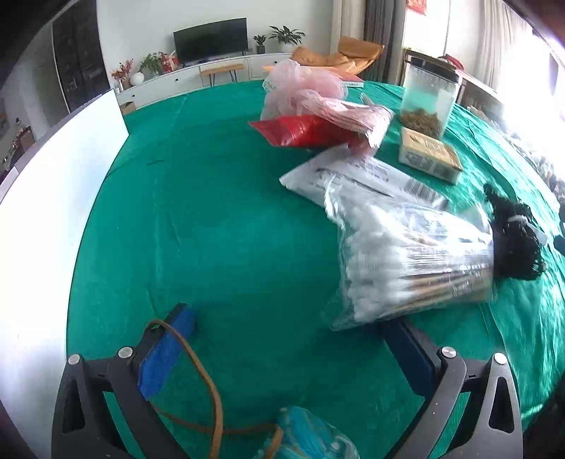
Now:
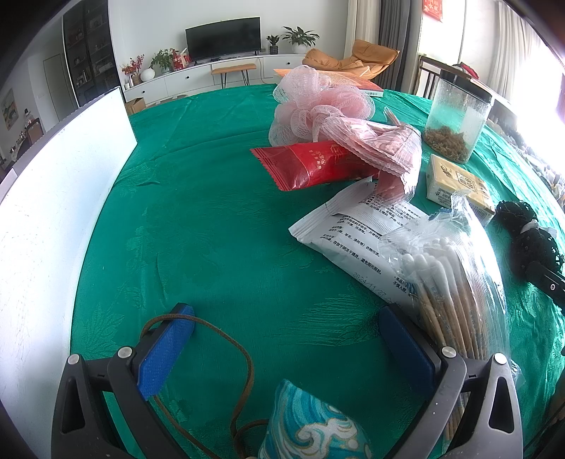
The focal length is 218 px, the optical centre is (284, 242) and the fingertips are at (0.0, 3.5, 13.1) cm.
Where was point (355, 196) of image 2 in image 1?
[332, 156]
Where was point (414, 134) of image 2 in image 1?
[383, 110]
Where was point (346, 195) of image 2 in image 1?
[325, 156]
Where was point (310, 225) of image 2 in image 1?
[296, 176]
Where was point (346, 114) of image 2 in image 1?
[322, 95]
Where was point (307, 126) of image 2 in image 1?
[292, 107]
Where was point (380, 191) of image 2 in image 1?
[352, 151]
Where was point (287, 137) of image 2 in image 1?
[275, 115]
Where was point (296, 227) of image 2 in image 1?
[285, 177]
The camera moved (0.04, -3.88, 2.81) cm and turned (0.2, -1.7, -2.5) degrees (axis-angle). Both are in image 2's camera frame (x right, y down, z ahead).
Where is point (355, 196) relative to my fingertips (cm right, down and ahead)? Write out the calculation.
Same point in image 1: (332, 156)
Lens distortion: too large to triangulate
Estimated depth ≈ 14.6 cm
Right of the camera ≈ 5.0 cm
Down from the camera ≈ -3.2 cm
Offset = (right, down, depth) - fingertips = (5.0, -3.2, 14.6) - (0.0, 3.5, 13.1) = (5.0, -6.7, 1.5) cm
Would closing now pinch that exact spot? no
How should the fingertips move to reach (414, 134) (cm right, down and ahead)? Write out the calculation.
Same point in image 1: (383, 110)
Lens distortion: too large to triangulate
Estimated depth ≈ 15.5 cm
Right of the camera ≈ 11.8 cm
Down from the camera ≈ -9.9 cm
Offset = (right, down, depth) - fingertips = (11.8, -9.9, 15.5) - (0.0, 3.5, 13.1) = (11.8, -13.4, 2.4) cm
Would closing now pinch that exact spot? no
